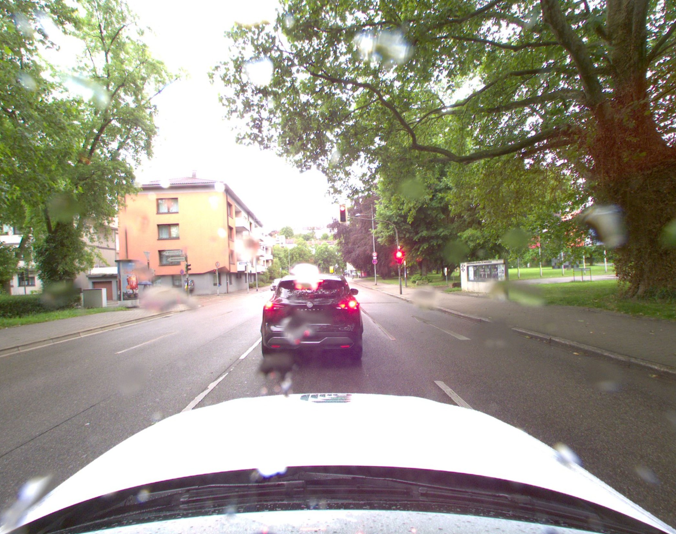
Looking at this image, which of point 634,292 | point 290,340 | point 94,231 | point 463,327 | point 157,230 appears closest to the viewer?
point 290,340

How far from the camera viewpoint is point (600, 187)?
380 inches

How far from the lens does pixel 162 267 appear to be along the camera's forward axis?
107ft

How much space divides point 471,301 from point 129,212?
3434 centimetres

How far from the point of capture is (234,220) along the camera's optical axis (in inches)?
1533

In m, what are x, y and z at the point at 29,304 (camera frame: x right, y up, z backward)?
(-15.22, -1.82, -14.61)

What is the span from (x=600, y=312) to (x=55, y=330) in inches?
666

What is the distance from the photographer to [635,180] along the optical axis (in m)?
9.78

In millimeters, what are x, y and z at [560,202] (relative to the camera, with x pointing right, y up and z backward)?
(14309, 4120, -21263)

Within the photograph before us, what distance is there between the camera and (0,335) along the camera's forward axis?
9185 mm

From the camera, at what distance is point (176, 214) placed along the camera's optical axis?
3302 centimetres

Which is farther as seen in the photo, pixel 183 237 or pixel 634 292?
pixel 183 237

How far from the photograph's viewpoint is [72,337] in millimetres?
9407

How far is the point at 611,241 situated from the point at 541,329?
166 inches

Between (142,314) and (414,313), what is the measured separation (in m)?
12.4

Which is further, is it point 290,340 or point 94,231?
point 94,231

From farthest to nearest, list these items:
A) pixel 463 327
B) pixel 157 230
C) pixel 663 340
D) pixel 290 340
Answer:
pixel 157 230 > pixel 463 327 > pixel 663 340 > pixel 290 340

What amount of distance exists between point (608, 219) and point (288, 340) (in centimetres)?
1005

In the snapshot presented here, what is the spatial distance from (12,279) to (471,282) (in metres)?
28.0

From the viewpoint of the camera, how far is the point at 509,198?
58.1 feet

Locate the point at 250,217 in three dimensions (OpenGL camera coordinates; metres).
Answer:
(-14.22, 7.74, -50.11)

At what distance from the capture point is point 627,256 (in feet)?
33.6

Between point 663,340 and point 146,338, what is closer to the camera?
point 663,340
